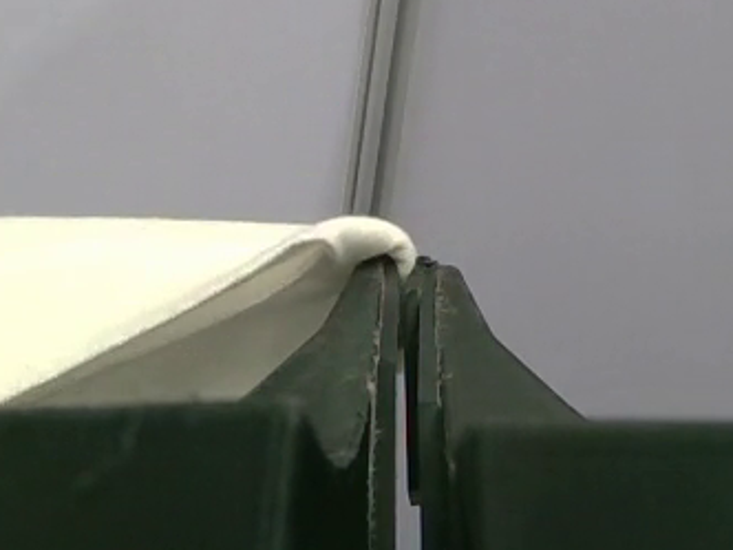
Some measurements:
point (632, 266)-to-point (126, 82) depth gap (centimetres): 12
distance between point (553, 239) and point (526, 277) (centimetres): 4
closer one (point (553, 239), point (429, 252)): point (553, 239)
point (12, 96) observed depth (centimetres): 60
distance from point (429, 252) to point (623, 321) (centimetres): 20
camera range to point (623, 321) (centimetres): 52
